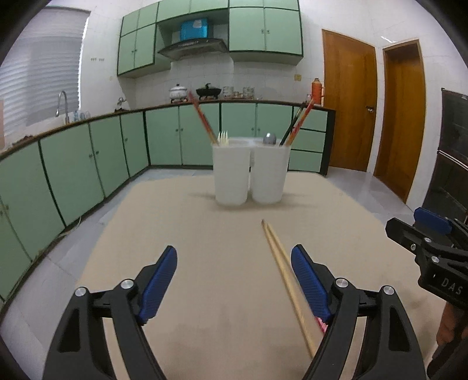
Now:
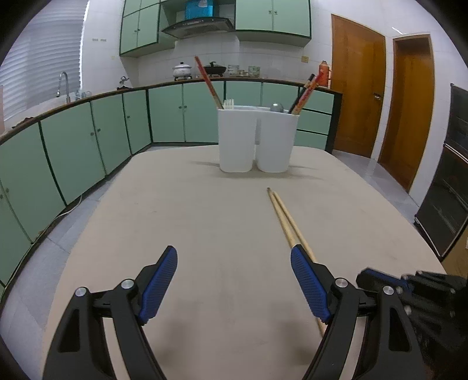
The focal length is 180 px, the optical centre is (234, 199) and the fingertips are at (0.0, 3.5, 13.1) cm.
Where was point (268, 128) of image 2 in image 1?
[262, 161]
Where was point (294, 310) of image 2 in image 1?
[286, 336]
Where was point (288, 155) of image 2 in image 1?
[282, 186]
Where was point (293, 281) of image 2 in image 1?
[285, 308]
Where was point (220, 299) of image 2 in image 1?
[218, 325]
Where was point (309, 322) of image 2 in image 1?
[300, 346]
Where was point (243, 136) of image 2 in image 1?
[238, 170]
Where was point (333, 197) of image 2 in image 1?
[326, 225]
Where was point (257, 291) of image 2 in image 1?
[252, 319]
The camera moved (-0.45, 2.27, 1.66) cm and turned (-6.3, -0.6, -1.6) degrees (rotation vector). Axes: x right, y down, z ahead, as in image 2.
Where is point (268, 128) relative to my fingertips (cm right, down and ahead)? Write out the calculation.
Same point in image 1: (262, 161)
Lens distortion: too large to triangulate
Estimated depth ≈ 29.8 cm
Right of the camera ≈ 6.1 cm
Down from the camera ≈ -12.6 cm
From the fingertips = (right, down, depth) - fingertips = (6.1, -12.6, 29.8) - (0.0, 3.5, 13.1) = (6.1, -16.1, 16.7) cm
Is that point where the fingertips would close? no
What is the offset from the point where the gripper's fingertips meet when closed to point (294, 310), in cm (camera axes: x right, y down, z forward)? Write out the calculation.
Same point in image 1: (286, 336)
Lens distortion: too large to triangulate
Estimated depth ≈ 13.4 cm
Right of the camera ≈ 5.6 cm
Down from the camera ≈ 10.2 cm
From the fingertips = (right, down, depth) - fingertips = (5.6, 10.2, 13.4) - (0.0, 3.5, 13.1) = (5.6, 6.7, 0.3) cm
Is that point where the fingertips would close? no
